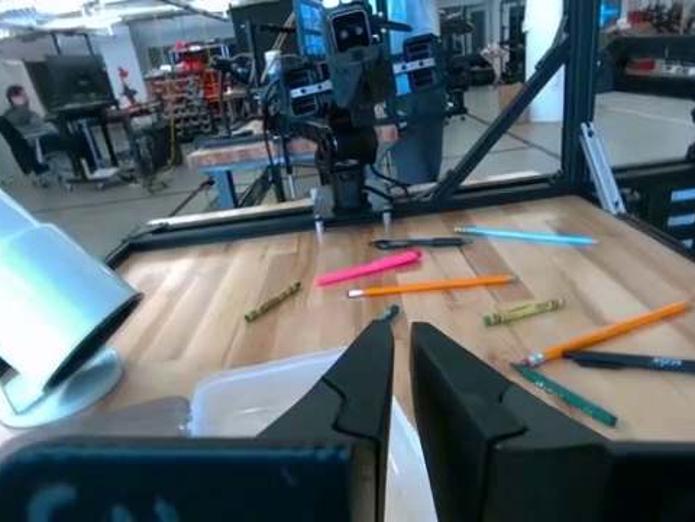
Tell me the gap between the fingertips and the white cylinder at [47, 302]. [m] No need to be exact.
0.35
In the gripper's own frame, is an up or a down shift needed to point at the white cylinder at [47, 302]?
down
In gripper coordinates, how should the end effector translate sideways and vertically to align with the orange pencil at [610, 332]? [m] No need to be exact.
right 0.20, down 0.13
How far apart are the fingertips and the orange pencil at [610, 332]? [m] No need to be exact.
0.35
